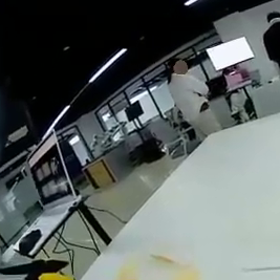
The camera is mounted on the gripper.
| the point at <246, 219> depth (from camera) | 0.37 m |
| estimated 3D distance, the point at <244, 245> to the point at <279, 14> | 2.23 m |
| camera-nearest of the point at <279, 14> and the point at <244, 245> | the point at <244, 245> |
